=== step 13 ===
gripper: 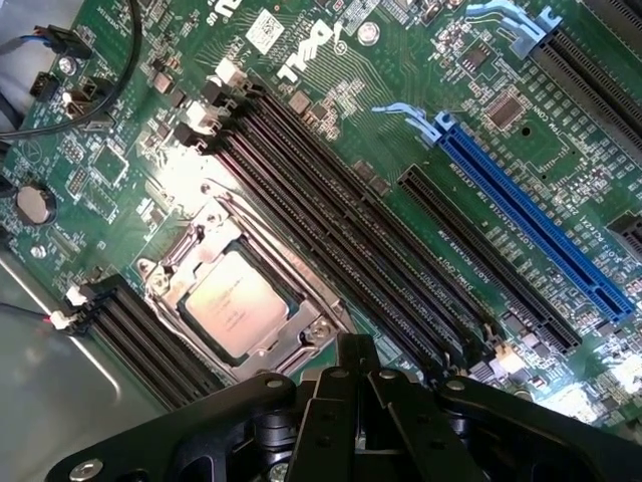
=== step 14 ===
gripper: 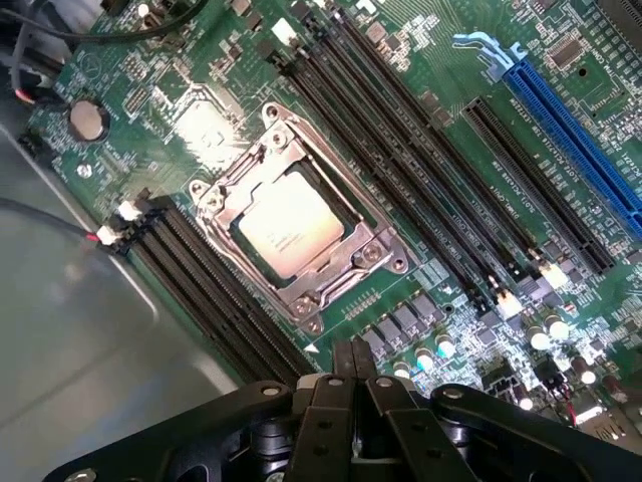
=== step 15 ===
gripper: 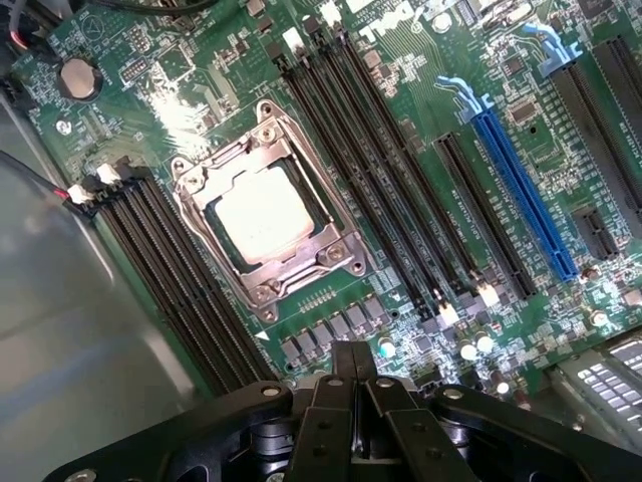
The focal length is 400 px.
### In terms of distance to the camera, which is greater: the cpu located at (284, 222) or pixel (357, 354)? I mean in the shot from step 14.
the cpu located at (284, 222)

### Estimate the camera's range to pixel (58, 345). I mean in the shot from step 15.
approximately 0.17 m

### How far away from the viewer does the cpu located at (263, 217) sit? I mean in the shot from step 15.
approximately 0.20 m

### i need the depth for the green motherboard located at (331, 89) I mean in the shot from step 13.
approximately 0.15 m

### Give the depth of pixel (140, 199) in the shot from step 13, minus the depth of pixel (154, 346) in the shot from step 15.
-0.04 m

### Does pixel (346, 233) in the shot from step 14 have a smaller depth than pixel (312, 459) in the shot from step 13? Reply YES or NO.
NO

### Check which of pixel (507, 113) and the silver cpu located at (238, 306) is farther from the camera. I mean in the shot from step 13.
the silver cpu located at (238, 306)

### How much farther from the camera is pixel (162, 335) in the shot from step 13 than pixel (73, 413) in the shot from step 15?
0.04 m

